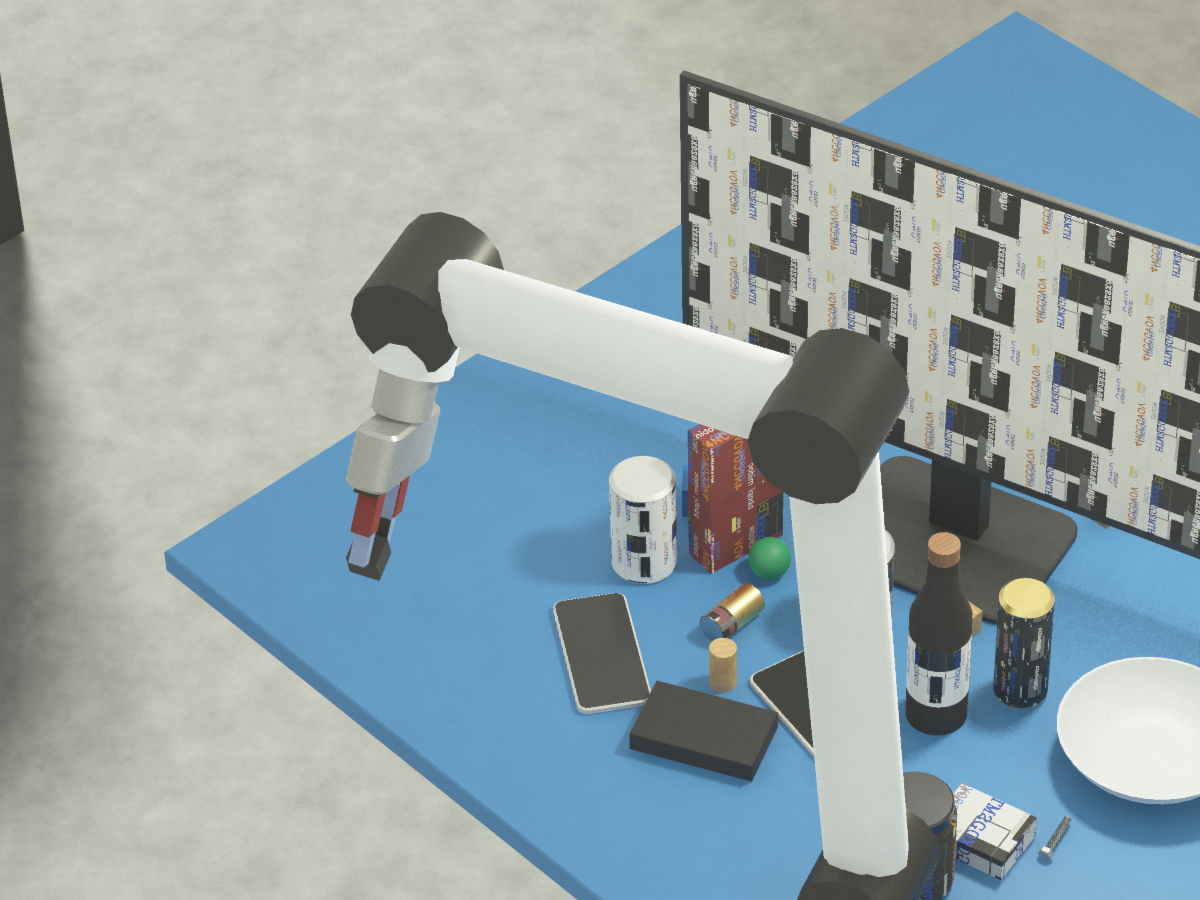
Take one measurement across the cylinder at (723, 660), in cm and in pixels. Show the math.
Actual size ≈ 5.5 cm
Endpoints: (723, 638), (723, 692)
Apparent size = 692 - 638 = 54 px
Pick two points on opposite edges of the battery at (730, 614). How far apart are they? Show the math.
Actual size ≈ 6.9 cm
Endpoints: (705, 634), (759, 592)
Apparent size = √((759 - 705)² + (634 - 592)²) = 68 px
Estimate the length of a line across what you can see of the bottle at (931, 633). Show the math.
Actual size ≈ 5.9 cm
Endpoints: (908, 632), (971, 635)
Apparent size = √((971 - 908)² + (635 - 632)²) = 63 px
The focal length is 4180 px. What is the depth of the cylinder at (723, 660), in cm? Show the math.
Distance = focal length × actual size / apparent size = 4180 × 5.5 / 54 = 425.7 cm
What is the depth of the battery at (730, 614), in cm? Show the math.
Distance = focal length × actual size / apparent size = 4180 × 6.9 / 68 = 424.1 cm
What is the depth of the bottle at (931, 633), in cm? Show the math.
Distance = focal length × actual size / apparent size = 4180 × 5.9 / 63 = 391.5 cm
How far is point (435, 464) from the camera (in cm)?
432.5
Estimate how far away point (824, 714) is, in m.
3.568
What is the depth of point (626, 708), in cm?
406.8
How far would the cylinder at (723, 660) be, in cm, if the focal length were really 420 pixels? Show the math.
Distance = focal length × actual size / apparent size = 420 × 5.5 / 54 = 42.8 cm
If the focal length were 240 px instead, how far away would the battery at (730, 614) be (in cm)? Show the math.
Distance = focal length × actual size / apparent size = 240 × 6.9 / 68 = 24.4 cm
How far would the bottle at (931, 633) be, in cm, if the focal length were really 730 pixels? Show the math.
Distance = focal length × actual size / apparent size = 730 × 5.9 / 63 = 68.4 cm
